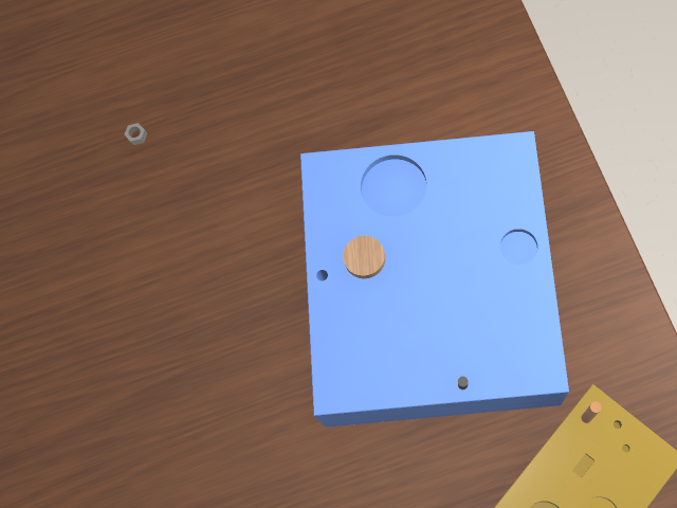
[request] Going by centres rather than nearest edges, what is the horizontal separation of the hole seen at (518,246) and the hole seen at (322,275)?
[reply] 15.4 centimeters
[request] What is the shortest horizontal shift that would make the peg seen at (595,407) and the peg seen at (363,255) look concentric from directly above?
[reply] 20.7 centimeters
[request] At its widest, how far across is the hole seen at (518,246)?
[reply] 2.9 centimeters
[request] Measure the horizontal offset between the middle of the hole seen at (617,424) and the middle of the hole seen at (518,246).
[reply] 15.1 centimeters
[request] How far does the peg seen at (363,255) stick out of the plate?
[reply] 0.8 centimeters
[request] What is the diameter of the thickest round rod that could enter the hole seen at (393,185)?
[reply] 5.3 centimeters
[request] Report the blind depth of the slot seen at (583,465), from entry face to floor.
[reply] 0.5 centimeters
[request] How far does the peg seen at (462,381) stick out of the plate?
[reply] 1.4 centimeters
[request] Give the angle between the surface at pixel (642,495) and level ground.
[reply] 0°
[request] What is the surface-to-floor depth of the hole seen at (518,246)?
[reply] 0.6 centimeters
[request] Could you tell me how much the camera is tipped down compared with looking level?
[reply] 71°
